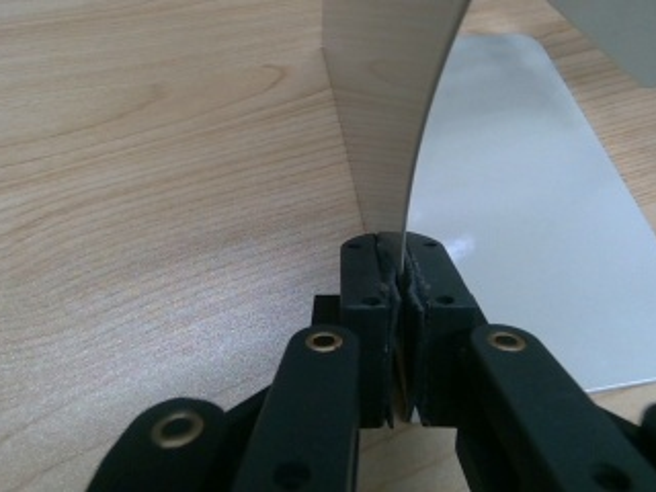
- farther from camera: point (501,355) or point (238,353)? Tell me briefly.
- That's point (238,353).
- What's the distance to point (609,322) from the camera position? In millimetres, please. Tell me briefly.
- Depth: 113 millimeters.
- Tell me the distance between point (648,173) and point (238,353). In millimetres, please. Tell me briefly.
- 141 millimeters
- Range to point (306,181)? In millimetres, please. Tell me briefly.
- Close to 133 millimeters.
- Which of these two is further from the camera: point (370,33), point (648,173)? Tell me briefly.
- I'd go with point (648,173).
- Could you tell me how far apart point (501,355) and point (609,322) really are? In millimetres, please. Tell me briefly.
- Somewhere around 69 millimeters.
